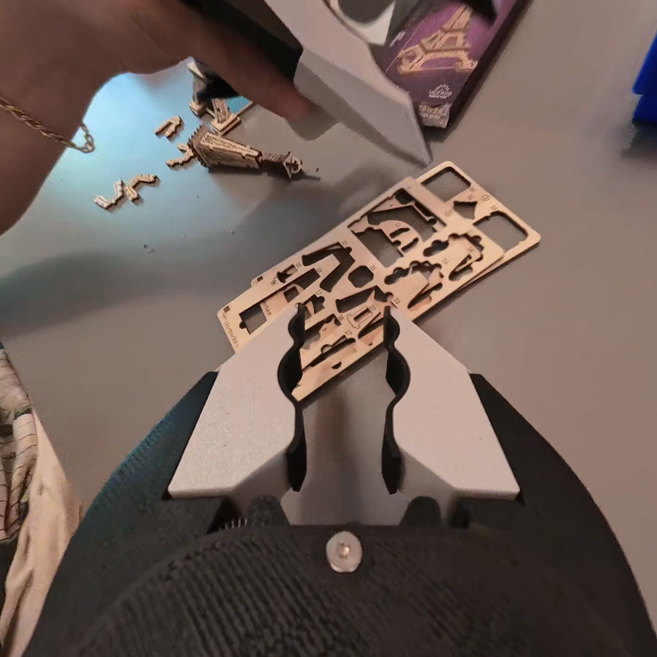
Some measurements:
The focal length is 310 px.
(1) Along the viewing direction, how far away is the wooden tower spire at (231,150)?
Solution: approx. 10.9in
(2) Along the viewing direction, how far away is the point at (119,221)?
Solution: approx. 12.3in
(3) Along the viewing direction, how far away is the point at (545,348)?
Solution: approx. 6.0in
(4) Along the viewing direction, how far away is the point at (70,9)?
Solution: approx. 6.1in
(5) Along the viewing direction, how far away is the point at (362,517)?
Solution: approx. 5.7in
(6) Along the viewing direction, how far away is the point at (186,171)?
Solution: approx. 12.4in
